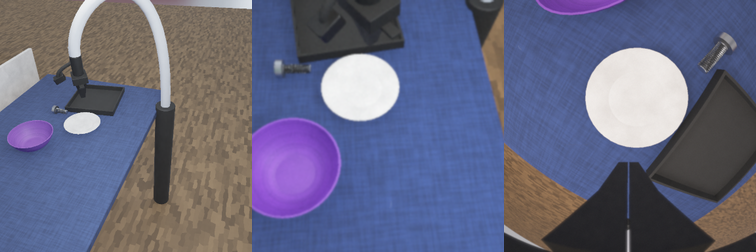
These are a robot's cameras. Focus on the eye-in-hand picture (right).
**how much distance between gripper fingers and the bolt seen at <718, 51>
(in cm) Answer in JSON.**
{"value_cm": 20.0}

